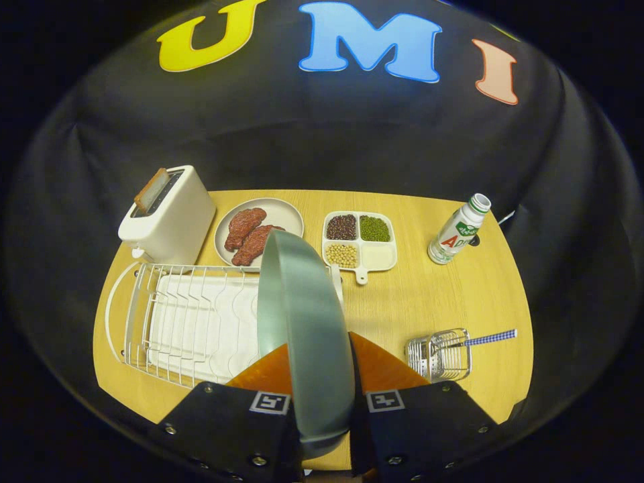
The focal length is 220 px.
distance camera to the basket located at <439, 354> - 29.2 cm
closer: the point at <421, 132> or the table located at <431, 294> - the table located at <431, 294>
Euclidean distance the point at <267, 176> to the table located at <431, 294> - 55.3 cm
